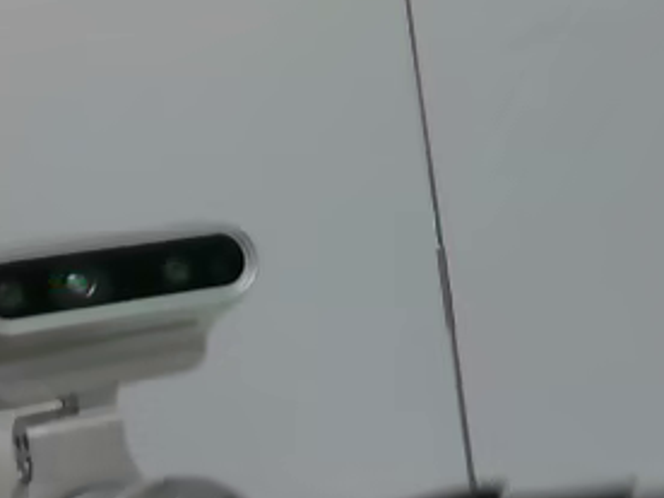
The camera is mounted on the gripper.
Operator: Guess how far point (203, 22) is from the lens. Report lengths in centimetres.
Robot: 80.3
Operator: What is the distance between the camera and point (566, 309)? Report lengths in centimetres.
Robot: 80.9
Operator: Find the distance between point (73, 215) and the camera. Report lengths in centimetres.
Robot: 80.1
